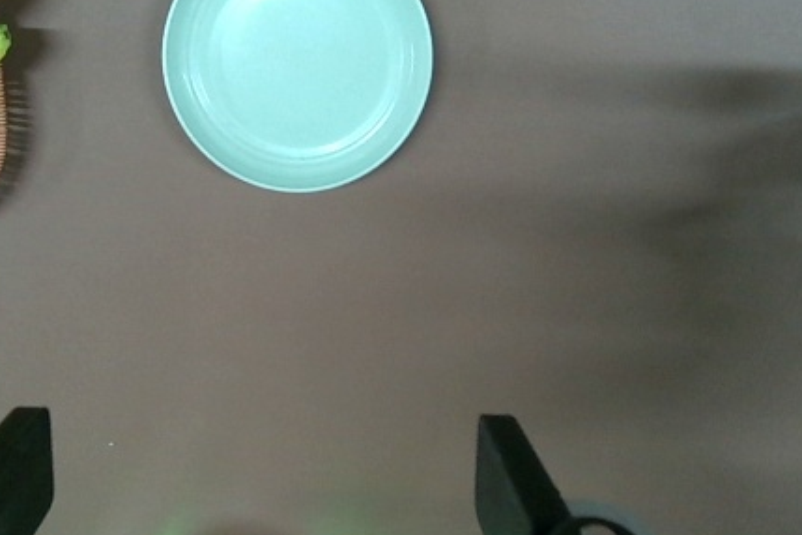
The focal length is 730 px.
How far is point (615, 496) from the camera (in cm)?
66.2
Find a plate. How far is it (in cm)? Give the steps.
Position in the image: (298, 43)
Edges: (163, 57), (430, 57)
Size in pixels = 430 - 163 = 267 px
Real size ≈ 19.7 cm
Depth = focal length * real size / size in pixels = 730 * 19.7 / 267 = 53.9 cm
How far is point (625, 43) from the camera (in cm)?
54.4
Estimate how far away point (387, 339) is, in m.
0.624
